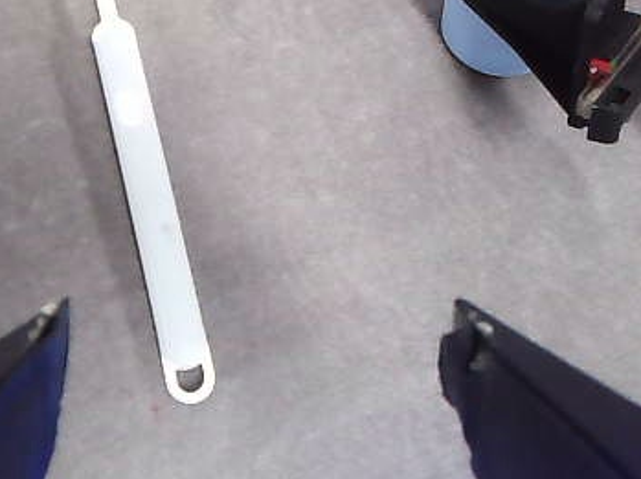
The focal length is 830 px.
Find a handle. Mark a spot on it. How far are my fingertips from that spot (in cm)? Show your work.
Where the fingertips would meet: pixel (259, 331), depth: about 13.3 cm
Handle: pixel (186, 362), depth: about 31.9 cm
Ahead = object depth - fingertip depth = 31.9 - 13.3 = 18.6 cm
Right of the fingertips: about -2.8 cm
Down from the fingertips: about 5.0 cm
Straight-line distance = sqrt(ahead^2 + right^2 + down^2) = sqrt(18.6^2 + (-2.8)^2 + 5.0^2) = 19.5 cm
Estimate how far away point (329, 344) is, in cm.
34.4
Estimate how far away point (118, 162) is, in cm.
36.1
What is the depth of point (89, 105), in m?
0.370
